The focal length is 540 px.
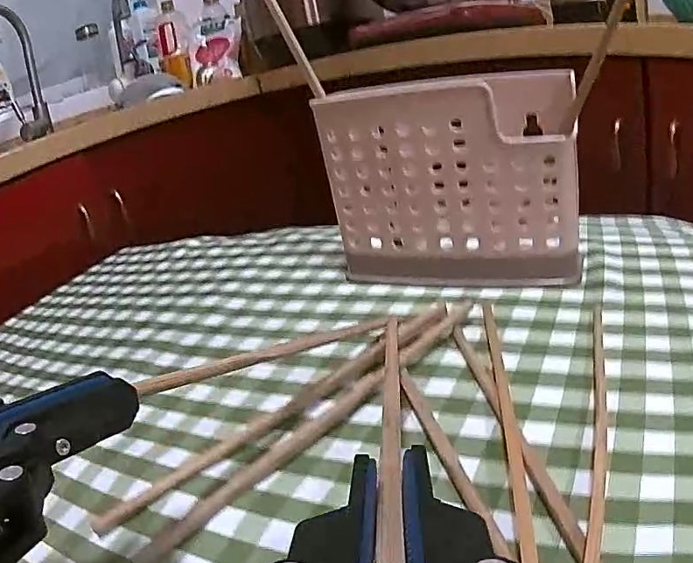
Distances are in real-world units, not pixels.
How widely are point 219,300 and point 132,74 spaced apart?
3.538 ft

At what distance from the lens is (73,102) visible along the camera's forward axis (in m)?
1.25

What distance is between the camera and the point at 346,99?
361mm

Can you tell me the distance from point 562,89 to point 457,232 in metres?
0.13

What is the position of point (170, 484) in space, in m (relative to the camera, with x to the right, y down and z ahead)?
(-0.087, 0.096, 0.237)

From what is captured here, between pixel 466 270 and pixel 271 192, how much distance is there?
772 millimetres

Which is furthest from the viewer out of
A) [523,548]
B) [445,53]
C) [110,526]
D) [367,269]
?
[445,53]

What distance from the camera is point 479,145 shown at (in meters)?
0.34

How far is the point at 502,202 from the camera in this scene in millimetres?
346

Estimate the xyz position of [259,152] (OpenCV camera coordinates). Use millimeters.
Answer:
(-177, -261, 1058)

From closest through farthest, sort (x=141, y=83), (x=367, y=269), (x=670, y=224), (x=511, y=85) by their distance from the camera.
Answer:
(x=511, y=85) → (x=367, y=269) → (x=670, y=224) → (x=141, y=83)

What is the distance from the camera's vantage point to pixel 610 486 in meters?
0.19

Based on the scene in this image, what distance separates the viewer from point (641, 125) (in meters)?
0.57

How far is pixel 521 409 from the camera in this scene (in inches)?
9.75

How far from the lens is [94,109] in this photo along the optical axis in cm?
130.1

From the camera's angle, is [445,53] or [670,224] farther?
[445,53]

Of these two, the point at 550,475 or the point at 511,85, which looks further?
the point at 511,85

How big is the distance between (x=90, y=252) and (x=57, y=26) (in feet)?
3.32

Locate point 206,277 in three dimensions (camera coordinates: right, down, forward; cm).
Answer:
(-13.8, -0.5, 51.5)

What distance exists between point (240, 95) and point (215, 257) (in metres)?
0.55

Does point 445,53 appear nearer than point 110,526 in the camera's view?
No

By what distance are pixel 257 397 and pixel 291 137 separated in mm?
803

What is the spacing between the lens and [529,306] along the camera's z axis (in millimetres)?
340
